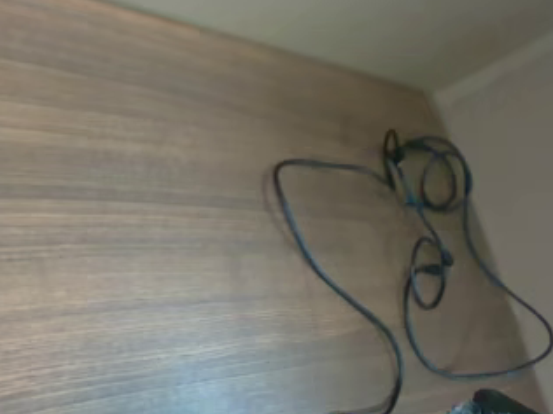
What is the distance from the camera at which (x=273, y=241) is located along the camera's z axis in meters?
0.639

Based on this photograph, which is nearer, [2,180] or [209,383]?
[2,180]

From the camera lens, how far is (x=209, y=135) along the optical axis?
628 millimetres

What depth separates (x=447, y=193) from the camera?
38.09 inches

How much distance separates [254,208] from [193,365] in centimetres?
19.9

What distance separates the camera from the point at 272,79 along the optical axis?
2.454ft

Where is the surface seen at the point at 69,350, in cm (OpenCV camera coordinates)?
(-16.3, 11.3, 42.9)

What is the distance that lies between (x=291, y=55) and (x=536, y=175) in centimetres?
45.0

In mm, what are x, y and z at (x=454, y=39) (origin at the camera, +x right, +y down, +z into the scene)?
(264, -253, 898)

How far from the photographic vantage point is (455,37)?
89.4cm

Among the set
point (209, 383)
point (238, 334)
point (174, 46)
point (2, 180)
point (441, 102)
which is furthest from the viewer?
point (441, 102)

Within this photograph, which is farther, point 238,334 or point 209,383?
point 238,334

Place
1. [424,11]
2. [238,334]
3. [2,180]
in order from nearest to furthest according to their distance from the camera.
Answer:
[2,180] → [238,334] → [424,11]

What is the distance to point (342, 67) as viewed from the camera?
88.1 cm

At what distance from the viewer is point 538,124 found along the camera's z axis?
3.150 feet

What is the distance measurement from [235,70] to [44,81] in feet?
0.863

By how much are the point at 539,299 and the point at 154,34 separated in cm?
71.7

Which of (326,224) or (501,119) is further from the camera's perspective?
(501,119)

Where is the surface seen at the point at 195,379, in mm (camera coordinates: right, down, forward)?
(-74, 155, 501)

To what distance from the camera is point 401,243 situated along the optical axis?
2.686ft

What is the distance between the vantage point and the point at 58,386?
412 mm

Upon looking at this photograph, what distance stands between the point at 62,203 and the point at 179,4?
11.49 inches

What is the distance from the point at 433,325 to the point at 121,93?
0.516m
